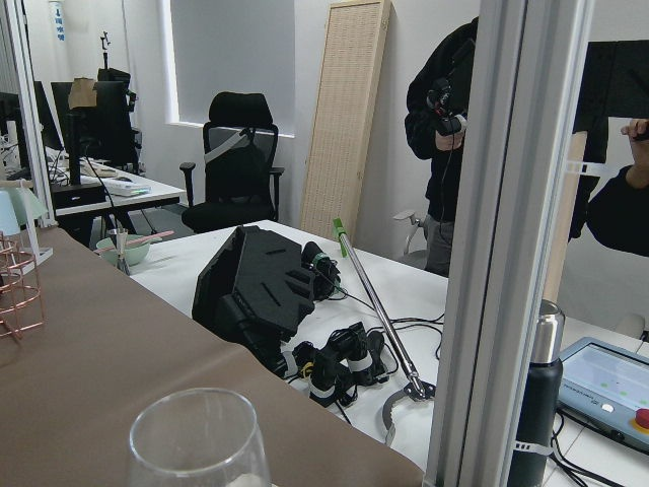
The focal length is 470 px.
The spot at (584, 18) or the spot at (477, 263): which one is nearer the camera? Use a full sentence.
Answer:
Between the spot at (584, 18) and the spot at (477, 263), the one closer to the camera is the spot at (584, 18).
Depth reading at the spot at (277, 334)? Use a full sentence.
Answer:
From the lens, the spot at (277, 334) is about 78.2 cm away.
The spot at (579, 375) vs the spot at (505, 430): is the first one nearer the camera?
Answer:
nope
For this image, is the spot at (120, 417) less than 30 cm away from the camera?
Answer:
nope
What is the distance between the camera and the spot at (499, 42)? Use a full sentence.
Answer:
Looking through the camera, the spot at (499, 42) is about 30.7 cm away.
